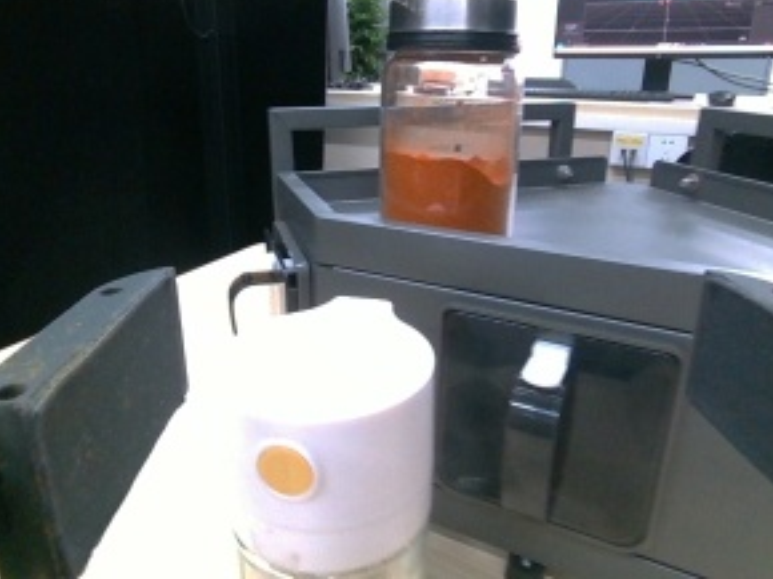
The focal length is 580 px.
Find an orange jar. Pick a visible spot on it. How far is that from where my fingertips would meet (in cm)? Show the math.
Where the fingertips would meet: at (428, 303), depth ≈ 11.2 cm
Orange jar: at (451, 121), depth ≈ 24.6 cm
Ahead = object depth - fingertip depth = 24.6 - 11.2 = 13.4 cm
Right of the fingertips ≈ 2.1 cm
Down from the fingertips ≈ -6.7 cm
Distance = √(ahead² + right² + down²) = √(13.4² + 2.1² + (-6.7)²) = 15.1 cm
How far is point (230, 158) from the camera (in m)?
1.590
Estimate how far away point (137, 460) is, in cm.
8.4
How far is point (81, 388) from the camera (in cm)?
6.9
